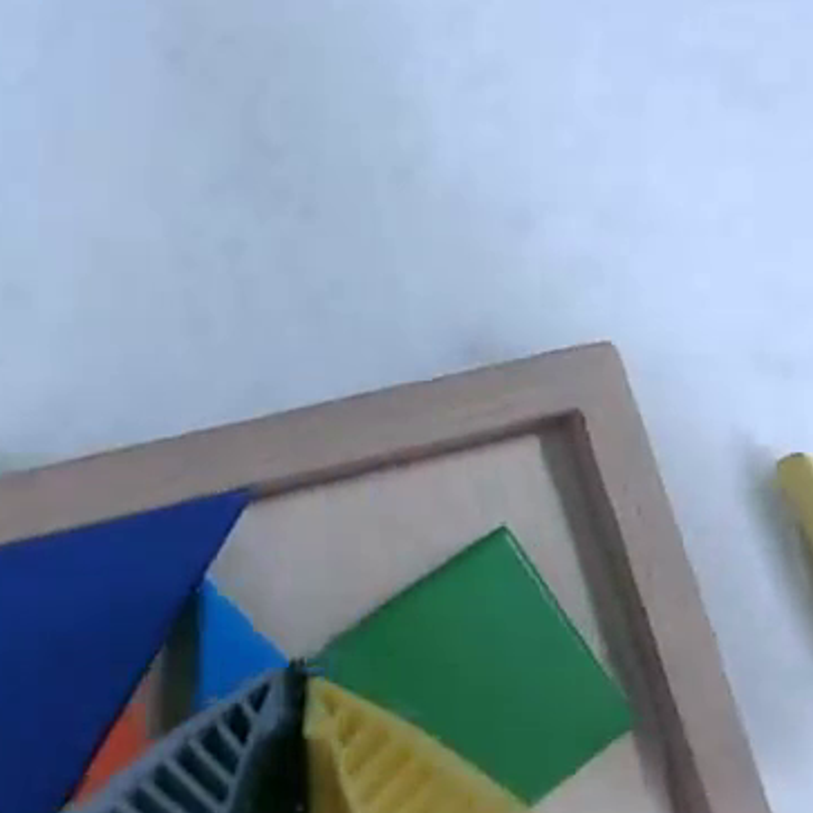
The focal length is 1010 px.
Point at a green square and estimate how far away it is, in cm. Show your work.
Pixel: (478, 659)
Opposite edges: (406, 589), (548, 791)
Apparent size = sqrt((548 - 406)^2 + (791 - 589)^2) = 247 px
Real size ≈ 3.5 cm
Distance = focal length * real size / apparent size = 1010 * 3.5 / 247 = 14.3 cm
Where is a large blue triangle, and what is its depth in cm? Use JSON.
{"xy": [45, 634], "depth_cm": 13.9}
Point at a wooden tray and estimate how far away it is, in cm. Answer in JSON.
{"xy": [316, 431], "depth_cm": 15.2}
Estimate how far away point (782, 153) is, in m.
0.19
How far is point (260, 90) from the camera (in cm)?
17.1
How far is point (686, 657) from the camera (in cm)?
15.7
